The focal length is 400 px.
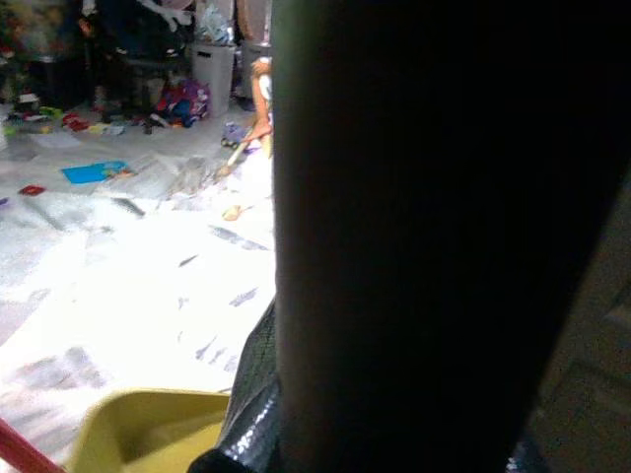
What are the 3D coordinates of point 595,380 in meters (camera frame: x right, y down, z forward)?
(0.309, 0.165, 0.441)

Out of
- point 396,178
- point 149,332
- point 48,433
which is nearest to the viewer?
point 396,178

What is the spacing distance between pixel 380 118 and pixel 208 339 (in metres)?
1.13

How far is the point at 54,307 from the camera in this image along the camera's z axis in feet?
3.68

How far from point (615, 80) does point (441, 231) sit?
0.03m

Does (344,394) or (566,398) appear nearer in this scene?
(344,394)

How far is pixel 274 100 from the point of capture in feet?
0.22

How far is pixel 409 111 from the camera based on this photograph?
0.198 feet

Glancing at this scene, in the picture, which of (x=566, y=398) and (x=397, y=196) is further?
(x=566, y=398)

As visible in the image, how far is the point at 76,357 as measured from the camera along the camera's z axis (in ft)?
3.25

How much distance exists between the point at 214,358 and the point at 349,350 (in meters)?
1.06

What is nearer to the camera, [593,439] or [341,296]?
[341,296]

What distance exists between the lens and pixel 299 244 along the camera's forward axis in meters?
0.07

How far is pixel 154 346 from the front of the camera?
1.05 m

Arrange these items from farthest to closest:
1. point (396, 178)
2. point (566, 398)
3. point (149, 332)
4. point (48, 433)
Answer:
point (149, 332) → point (48, 433) → point (566, 398) → point (396, 178)

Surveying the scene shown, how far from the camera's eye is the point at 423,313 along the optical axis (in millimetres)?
68

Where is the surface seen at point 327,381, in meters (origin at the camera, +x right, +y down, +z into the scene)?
(0.002, 0.028, 0.075)

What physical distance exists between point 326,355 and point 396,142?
1.56 inches

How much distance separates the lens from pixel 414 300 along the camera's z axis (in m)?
0.07

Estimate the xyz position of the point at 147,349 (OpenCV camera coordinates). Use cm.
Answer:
(-43.5, 30.7, 104.2)

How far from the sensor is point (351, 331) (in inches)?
2.78

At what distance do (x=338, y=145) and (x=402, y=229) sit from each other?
17mm

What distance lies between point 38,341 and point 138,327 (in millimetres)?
231
